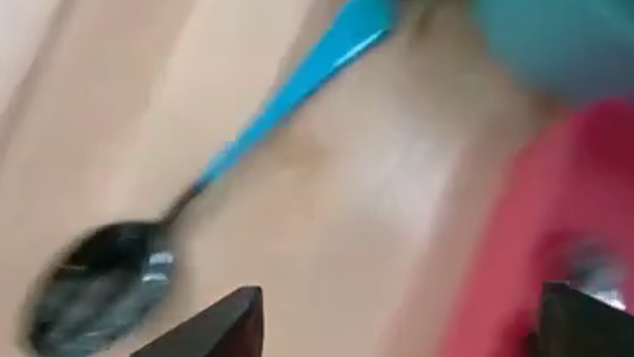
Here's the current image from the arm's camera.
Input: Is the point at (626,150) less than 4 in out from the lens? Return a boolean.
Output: false
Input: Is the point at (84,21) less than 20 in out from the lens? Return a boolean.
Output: true
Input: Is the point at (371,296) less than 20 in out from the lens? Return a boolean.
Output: true
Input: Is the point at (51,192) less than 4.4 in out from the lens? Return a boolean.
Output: false
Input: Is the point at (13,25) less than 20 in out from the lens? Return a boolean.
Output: true
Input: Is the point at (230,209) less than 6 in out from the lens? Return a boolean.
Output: false
